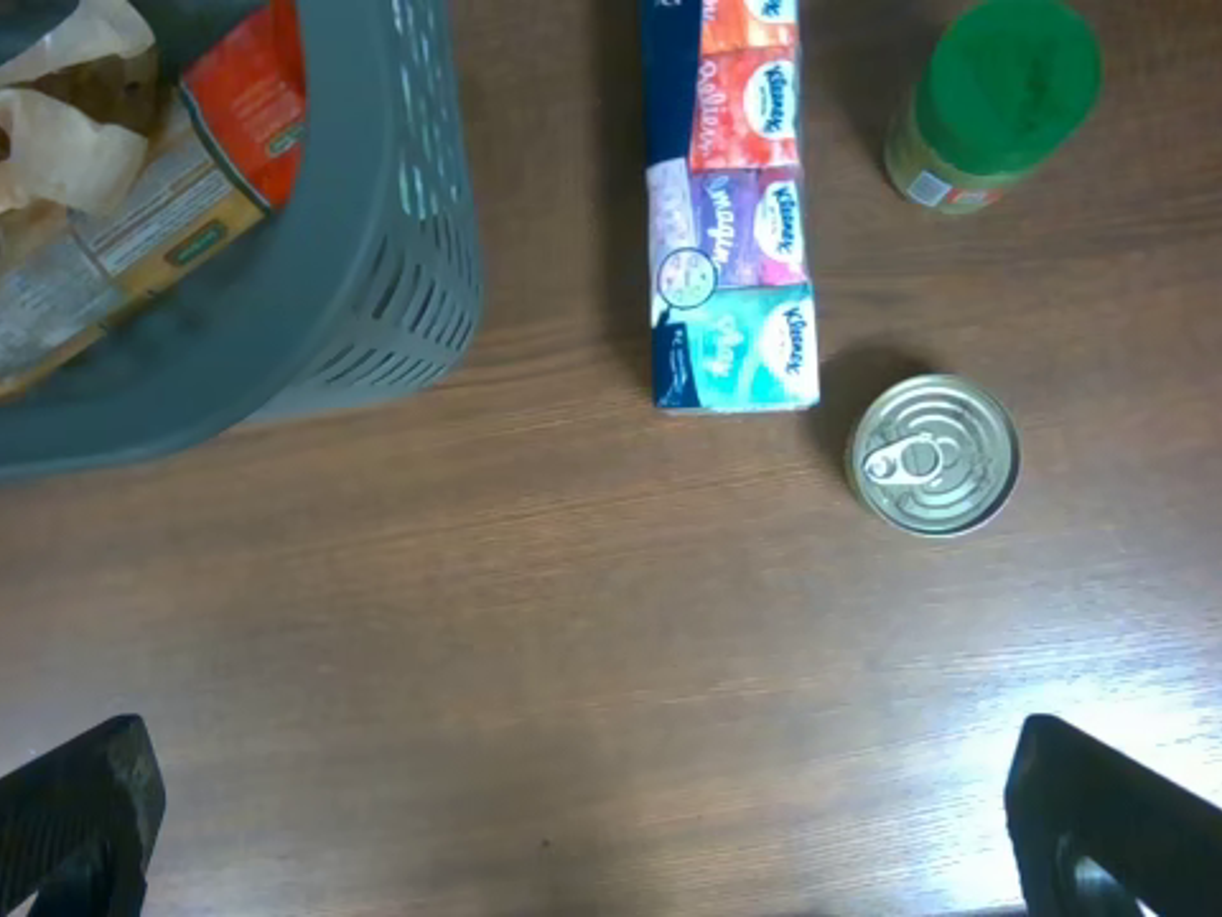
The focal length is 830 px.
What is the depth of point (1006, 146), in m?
0.33
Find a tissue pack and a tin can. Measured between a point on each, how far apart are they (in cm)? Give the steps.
Tissue pack: at (729, 205), depth ≈ 37.0 cm
Tin can: at (933, 454), depth ≈ 38.4 cm
Difference across the image ≈ 14.8 cm
Depth difference = 38.4 - 37.0 = 1.4 cm
Total distance = sqrt(difference across the image^2 + depth difference^2) = sqrt(14.8^2 + 1.4^2) = 14.9 cm
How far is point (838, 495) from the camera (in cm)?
41.9
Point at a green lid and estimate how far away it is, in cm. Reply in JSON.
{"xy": [1001, 105], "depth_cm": 33.3}
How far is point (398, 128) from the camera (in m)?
0.16
